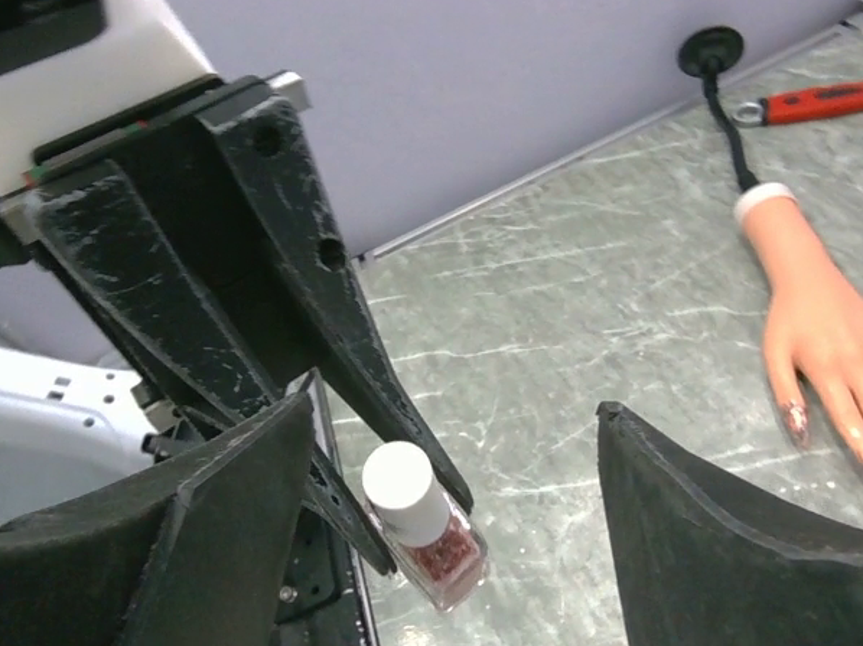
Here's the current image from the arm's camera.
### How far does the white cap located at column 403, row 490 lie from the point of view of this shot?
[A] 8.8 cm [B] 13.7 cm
[B]

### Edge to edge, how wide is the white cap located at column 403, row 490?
1.4 cm

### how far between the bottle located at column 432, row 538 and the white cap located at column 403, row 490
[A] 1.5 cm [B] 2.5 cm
[B]

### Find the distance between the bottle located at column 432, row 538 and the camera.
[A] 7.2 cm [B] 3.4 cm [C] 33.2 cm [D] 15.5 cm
[D]

